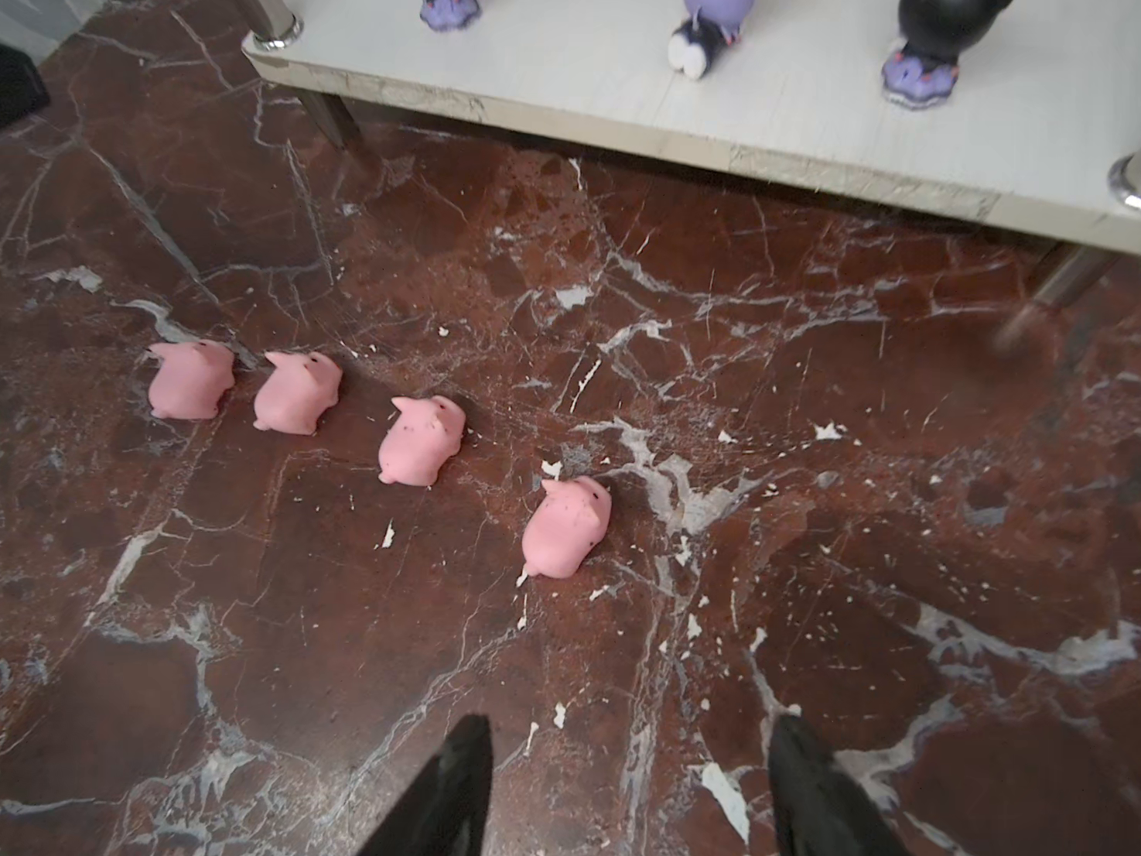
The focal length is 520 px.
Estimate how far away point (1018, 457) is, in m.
0.246
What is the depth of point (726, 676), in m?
0.225
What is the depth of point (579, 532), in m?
0.230
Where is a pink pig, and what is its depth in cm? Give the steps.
Position in the image: (299, 392)
Endpoints: (290, 433), (303, 355)
Span in the image = sqrt((303 - 290)^2 + (433 - 355)^2) = 79 px
Real span: about 3.9 cm
Distance from the camera = focal length * real span / span in the image = 520 * 3.9 / 79 = 25.7 cm
